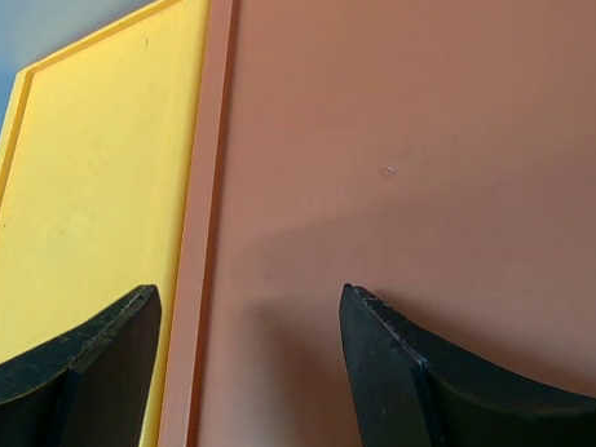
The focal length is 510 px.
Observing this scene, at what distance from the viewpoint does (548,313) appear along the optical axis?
14.2cm

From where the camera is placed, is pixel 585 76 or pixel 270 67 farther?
pixel 270 67

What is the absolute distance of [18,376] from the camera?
0.253ft

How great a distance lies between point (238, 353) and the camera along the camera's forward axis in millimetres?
184

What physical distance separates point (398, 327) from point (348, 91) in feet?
0.37

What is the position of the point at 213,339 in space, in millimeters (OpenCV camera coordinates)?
(-32, 44, 190)

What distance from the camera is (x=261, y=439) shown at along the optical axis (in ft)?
0.55

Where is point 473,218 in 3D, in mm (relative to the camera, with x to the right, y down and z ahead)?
(53, -1, 159)

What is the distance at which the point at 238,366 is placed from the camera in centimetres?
18.2

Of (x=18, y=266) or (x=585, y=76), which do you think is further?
(x=18, y=266)

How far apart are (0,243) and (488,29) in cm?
26.2

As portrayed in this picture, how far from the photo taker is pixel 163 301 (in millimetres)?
200

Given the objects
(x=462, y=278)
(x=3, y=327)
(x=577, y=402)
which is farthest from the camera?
(x=3, y=327)

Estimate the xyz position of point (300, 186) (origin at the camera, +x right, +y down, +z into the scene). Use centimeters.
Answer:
(0.1, -1.4, 19.3)

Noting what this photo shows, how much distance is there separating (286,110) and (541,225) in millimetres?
104

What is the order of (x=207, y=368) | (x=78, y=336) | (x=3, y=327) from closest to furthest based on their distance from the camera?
(x=78, y=336), (x=207, y=368), (x=3, y=327)

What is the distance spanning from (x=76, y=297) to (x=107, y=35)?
0.15 meters

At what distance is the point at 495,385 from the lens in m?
0.08

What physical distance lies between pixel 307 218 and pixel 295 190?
0.01m

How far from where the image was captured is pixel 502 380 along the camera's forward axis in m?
0.08

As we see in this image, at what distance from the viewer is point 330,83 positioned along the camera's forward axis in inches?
7.91

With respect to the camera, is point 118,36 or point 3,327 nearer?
point 3,327

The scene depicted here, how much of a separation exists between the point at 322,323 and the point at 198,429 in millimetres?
61
